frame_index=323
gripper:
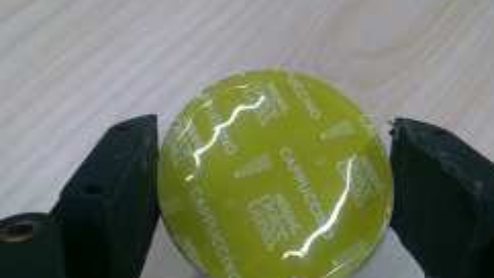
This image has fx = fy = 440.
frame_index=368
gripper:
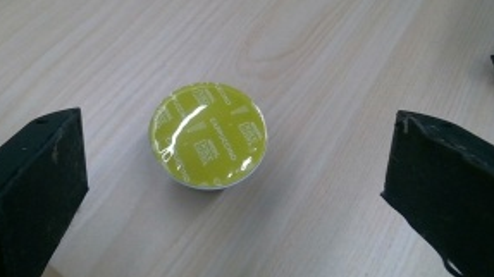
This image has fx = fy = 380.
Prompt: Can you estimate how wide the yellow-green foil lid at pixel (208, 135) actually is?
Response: Approximately 52 mm.

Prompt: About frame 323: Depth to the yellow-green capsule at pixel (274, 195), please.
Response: Approximately 84 mm.

